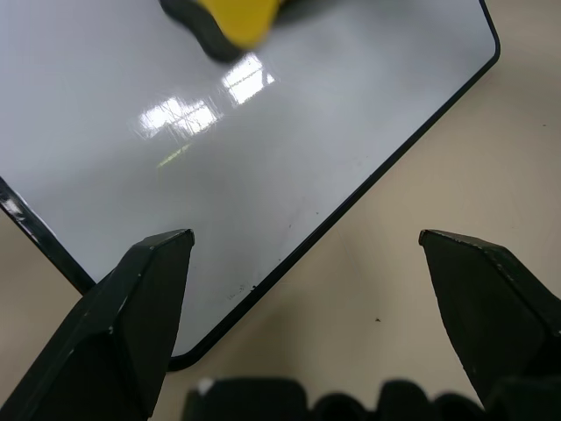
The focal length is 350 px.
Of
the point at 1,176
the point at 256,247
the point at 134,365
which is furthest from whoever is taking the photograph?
the point at 256,247

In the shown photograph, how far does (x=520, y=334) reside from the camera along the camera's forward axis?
6.5cm

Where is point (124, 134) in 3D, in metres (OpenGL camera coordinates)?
(-0.050, 0.025, -0.110)

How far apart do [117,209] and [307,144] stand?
3.10 inches

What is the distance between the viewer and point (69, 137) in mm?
102

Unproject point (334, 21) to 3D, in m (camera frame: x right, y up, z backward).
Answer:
(0.025, 0.089, -0.159)

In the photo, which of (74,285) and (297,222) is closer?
(74,285)

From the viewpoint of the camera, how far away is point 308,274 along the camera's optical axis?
0.139 m

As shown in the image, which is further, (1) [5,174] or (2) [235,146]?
(2) [235,146]

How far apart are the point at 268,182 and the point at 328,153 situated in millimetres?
34

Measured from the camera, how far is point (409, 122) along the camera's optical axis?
18.2 cm

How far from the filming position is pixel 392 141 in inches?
6.85

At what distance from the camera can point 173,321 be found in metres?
0.085

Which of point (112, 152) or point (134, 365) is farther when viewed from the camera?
point (112, 152)

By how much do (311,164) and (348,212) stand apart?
29 millimetres

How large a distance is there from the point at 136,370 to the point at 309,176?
0.331 ft

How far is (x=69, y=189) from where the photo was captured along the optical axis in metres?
0.100

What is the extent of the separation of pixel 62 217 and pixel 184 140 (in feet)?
0.148

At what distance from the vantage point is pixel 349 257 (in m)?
0.146

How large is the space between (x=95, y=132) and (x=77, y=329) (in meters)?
0.069

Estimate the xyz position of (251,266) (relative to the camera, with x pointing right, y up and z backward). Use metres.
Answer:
(-0.011, -0.020, -0.127)

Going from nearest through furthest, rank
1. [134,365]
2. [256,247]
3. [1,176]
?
[134,365], [1,176], [256,247]

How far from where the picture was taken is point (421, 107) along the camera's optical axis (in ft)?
0.613
